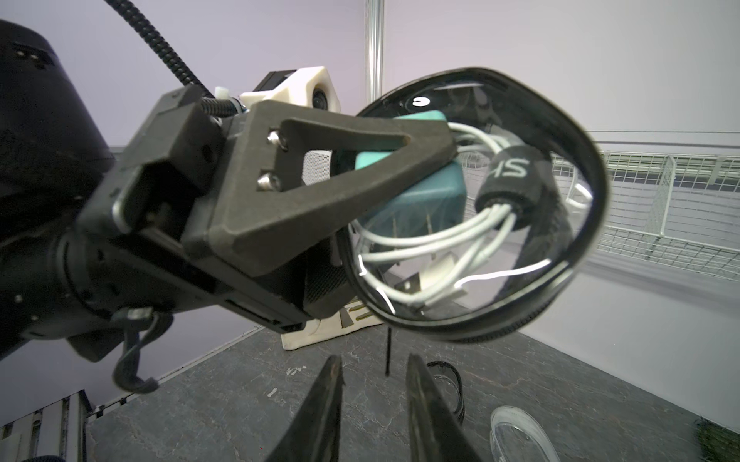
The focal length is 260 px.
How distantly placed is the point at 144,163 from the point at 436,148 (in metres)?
0.084

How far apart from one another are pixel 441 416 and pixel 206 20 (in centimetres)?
64.1

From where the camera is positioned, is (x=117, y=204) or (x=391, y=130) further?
(x=391, y=130)

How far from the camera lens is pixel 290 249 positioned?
3.07 inches

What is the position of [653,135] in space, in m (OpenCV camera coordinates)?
(0.460, -0.135, 0.421)

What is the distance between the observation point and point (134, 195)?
67 mm

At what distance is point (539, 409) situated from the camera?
0.449 meters

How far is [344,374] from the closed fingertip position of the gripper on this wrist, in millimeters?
473

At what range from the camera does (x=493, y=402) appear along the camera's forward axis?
1.501 ft

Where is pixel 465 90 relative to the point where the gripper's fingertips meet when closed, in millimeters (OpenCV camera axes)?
(35, -99, 4)

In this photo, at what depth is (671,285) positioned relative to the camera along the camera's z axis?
0.449 m

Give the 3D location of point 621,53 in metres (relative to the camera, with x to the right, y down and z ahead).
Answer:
(0.414, -0.264, 0.427)

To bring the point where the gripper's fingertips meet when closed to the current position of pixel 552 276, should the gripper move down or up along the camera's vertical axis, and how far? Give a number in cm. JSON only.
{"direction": "up", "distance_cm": 3.9}

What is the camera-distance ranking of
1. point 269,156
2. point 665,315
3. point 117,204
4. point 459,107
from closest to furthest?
point 117,204, point 269,156, point 459,107, point 665,315

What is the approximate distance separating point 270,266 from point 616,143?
0.609 m

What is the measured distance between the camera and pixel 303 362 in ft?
1.752

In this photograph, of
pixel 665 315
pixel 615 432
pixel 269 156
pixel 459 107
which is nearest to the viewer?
pixel 269 156

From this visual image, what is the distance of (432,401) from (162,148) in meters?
0.099

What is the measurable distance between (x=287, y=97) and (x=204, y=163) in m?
0.067

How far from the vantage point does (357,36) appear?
2.362 feet

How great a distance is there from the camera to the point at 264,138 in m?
0.087

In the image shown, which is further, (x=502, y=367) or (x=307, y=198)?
(x=502, y=367)

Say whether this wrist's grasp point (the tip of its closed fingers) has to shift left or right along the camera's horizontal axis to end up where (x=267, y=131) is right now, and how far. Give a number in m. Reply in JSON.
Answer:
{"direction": "left", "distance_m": 0.036}

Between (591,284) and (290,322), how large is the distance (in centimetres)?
64.2

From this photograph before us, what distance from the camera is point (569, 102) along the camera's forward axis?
0.486 metres

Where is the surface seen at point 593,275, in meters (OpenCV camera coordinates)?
(0.449, 0.095, 0.524)

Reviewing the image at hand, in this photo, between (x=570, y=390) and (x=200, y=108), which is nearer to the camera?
(x=200, y=108)
